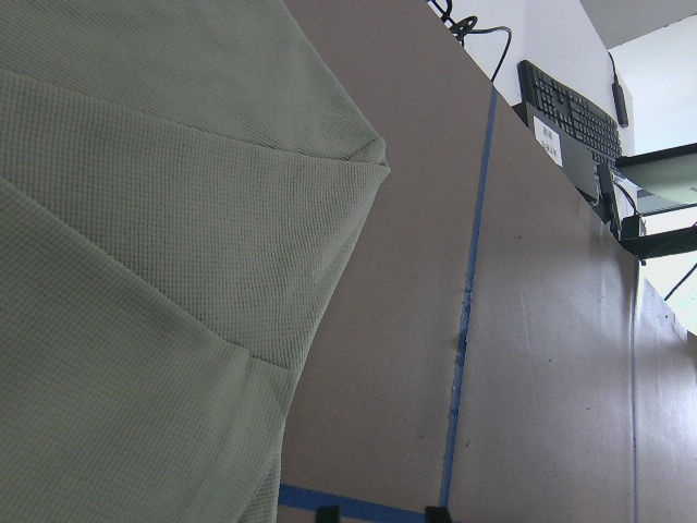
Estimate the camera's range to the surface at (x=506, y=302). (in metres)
0.459 metres

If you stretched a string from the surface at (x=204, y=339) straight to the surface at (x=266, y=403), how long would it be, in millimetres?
43 millimetres

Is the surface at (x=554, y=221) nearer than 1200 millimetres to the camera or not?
Yes

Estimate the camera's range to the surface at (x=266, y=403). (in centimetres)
24.2 centimetres

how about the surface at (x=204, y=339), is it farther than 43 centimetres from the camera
No

